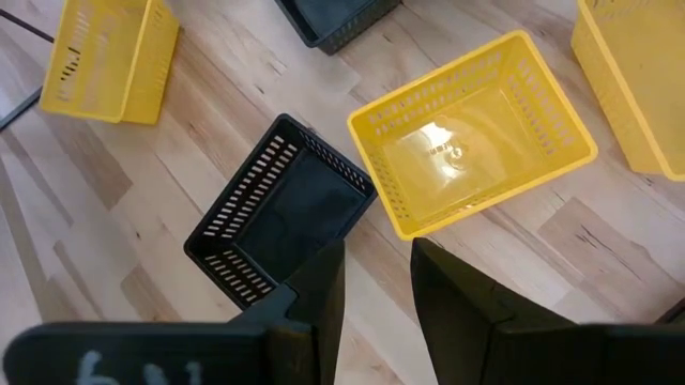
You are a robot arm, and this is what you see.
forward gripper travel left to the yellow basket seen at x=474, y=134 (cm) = 22.1
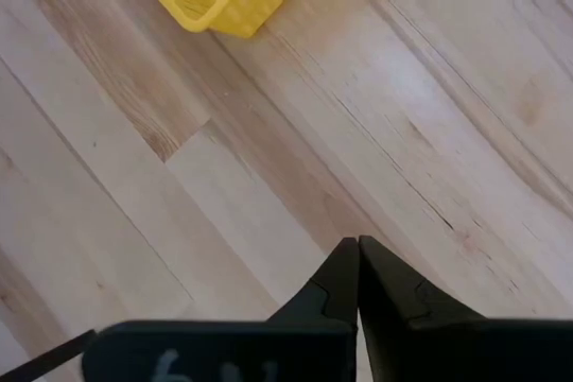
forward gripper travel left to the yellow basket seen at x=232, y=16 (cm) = 8.6
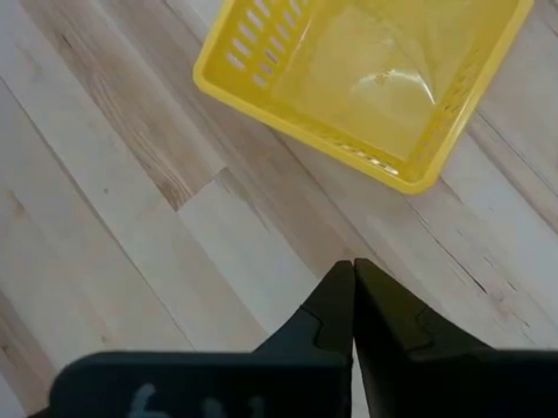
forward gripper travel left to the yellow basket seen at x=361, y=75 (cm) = 12.4
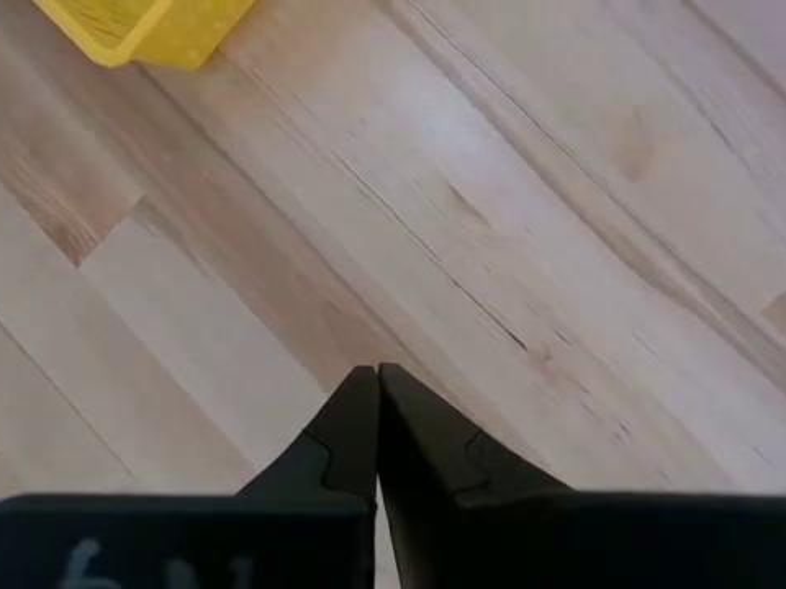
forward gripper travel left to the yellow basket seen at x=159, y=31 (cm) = 7.7
